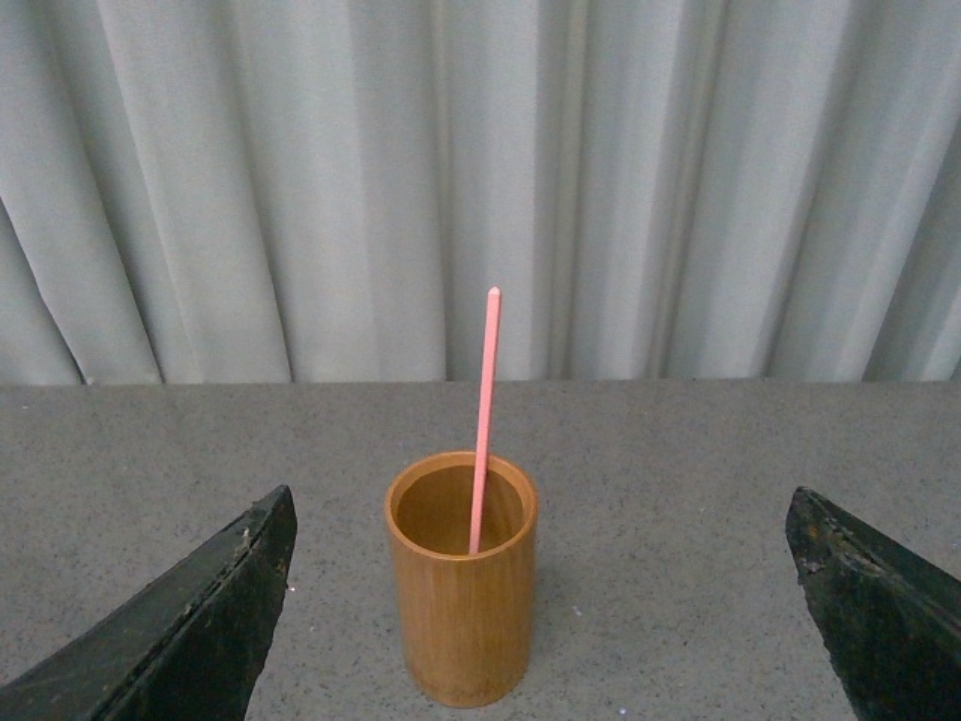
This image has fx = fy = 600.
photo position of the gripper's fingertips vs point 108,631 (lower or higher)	Higher
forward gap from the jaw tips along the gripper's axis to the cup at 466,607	0.122m
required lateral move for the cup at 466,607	Left
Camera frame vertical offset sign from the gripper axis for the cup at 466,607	Down
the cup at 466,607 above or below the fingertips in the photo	Below
